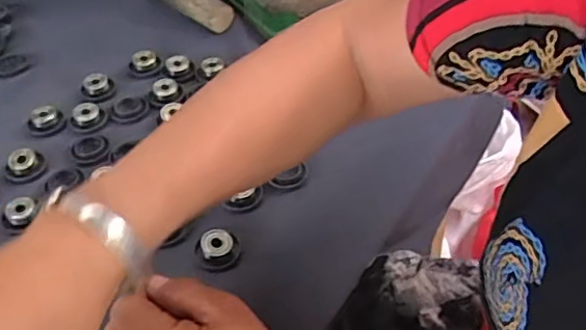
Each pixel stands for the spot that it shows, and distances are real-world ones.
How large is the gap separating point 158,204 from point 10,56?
42.1 centimetres

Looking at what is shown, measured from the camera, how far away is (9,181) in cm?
49.5

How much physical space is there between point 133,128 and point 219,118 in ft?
0.793

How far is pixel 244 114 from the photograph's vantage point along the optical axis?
12.66 inches

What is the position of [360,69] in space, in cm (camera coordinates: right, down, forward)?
(4.0, -5.7, 36.4)

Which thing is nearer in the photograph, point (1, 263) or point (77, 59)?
point (1, 263)

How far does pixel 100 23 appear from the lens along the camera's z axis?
0.652 metres

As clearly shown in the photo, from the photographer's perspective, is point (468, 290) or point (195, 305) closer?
point (195, 305)

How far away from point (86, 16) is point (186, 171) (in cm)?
43.9

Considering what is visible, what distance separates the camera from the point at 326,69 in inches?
13.87

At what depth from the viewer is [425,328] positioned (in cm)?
48.2

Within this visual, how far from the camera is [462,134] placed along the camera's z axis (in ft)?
1.848

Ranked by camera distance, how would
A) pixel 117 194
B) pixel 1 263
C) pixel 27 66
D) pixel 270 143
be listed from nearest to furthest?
pixel 1 263 < pixel 117 194 < pixel 270 143 < pixel 27 66

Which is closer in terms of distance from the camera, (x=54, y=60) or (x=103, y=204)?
(x=103, y=204)

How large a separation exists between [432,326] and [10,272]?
0.337 metres

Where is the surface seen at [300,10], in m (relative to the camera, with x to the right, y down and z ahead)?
(0.008, -0.156, 0.618)

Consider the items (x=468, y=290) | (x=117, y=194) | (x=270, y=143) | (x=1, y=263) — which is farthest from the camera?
(x=468, y=290)

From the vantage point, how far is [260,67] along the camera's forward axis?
1.133 ft

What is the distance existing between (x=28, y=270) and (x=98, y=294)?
2.9cm

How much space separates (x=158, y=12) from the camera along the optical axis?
25.97 inches

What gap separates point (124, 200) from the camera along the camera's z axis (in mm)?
275

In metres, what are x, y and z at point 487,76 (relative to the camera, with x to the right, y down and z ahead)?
(0.100, -0.046, 0.315)

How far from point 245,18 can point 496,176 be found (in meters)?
0.436
